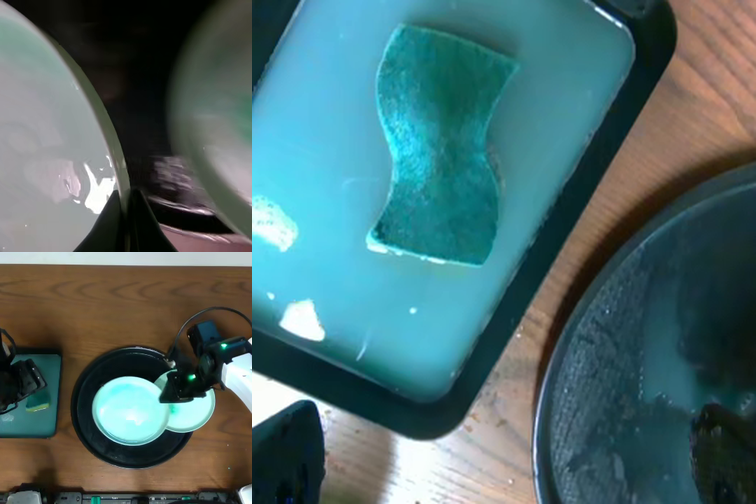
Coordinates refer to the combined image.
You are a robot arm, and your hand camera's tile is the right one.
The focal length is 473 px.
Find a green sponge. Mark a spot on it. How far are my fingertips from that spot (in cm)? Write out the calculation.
Where the fingertips would meet: at (502, 428), depth ≈ 9.5 cm
Green sponge: at (439, 145), depth ≈ 24.6 cm
Forward = object depth - fingertip depth = 24.6 - 9.5 = 15.1 cm
Right of the fingertips ≈ -3.5 cm
Down from the fingertips ≈ -9.4 cm
Total distance = √(forward² + right² + down²) = √(15.1² + (-3.5)² + (-9.4)²) = 18.1 cm
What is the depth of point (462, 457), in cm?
30.9
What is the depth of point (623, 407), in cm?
32.0
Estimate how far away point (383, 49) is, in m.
0.25
